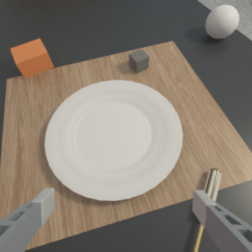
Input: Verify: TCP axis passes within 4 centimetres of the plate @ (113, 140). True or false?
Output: true
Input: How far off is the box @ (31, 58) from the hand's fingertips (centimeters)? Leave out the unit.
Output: 37
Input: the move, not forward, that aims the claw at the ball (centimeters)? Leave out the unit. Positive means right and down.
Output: [21, -24]
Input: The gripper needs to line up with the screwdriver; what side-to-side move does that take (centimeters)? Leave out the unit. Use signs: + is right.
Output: 12
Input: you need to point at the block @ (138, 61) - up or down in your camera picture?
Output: up
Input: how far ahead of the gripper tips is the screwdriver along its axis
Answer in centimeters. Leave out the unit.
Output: 12
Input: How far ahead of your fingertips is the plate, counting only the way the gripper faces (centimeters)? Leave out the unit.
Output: 19
